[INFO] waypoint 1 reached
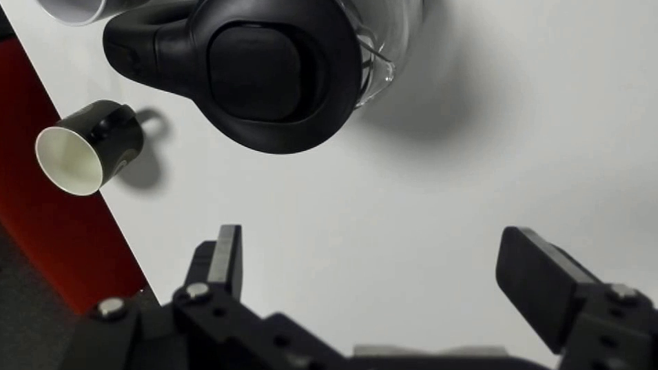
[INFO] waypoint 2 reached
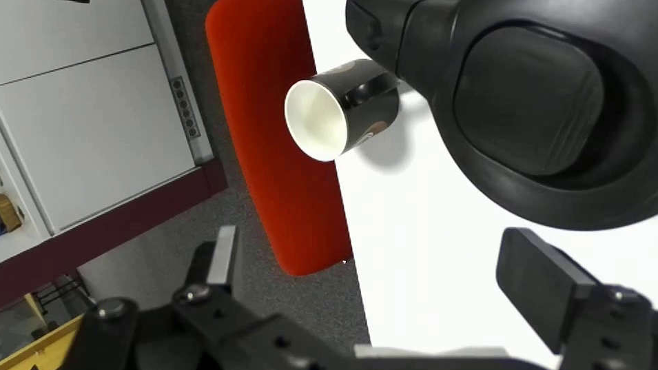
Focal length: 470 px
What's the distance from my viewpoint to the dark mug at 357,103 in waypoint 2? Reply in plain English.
Somewhere near 45.9 cm.
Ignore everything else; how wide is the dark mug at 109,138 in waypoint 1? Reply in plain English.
roughly 8.4 cm
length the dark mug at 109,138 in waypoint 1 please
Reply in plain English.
Roughly 12.7 cm.
